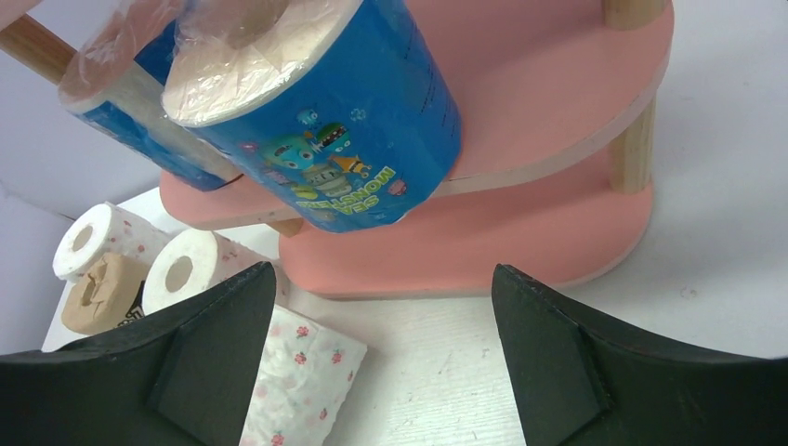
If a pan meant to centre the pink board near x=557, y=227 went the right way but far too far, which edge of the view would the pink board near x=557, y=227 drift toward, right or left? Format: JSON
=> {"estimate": "left"}
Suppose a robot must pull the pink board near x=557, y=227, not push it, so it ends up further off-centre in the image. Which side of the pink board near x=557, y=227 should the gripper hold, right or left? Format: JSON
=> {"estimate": "right"}
